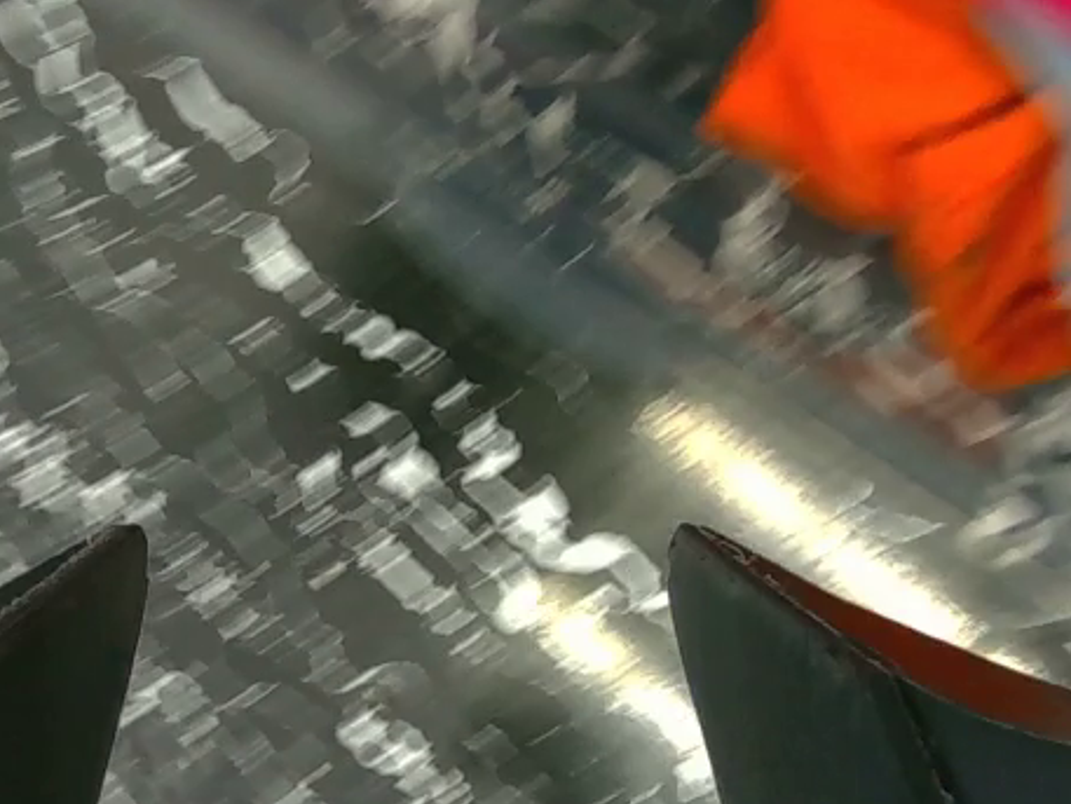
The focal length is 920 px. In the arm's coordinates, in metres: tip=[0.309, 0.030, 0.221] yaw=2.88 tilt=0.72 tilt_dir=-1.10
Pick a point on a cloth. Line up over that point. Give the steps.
Cloth: pixel (870, 87)
Spot straight below the gripper: (713, 302)
Offset right in the image ≈ 0.043 m
Offset up in the image ≈ 0.070 m
Image right, in the arm's axes = (cos(yaw), sin(yaw)) = (cos(2.88), sin(2.88)) = (-0.966, 0.259)
Image up, in the arm's axes = (-sin(yaw), cos(yaw)) = (-0.259, -0.966)
Move = offset right × image right + offset up × image up = 0.043 × (-0.966, 0.259) + 0.070 × (-0.259, -0.966) = (-0.060, -0.056) m
New position = tip + move = (0.309, 0.030) + (-0.060, -0.056) = (0.249, -0.026) m
Length of the move = √((-0.060)² + (-0.056)²) = 0.082 m
Lined up before the move (within 0.02 m)? 0.082 ≥ 0.02, so no
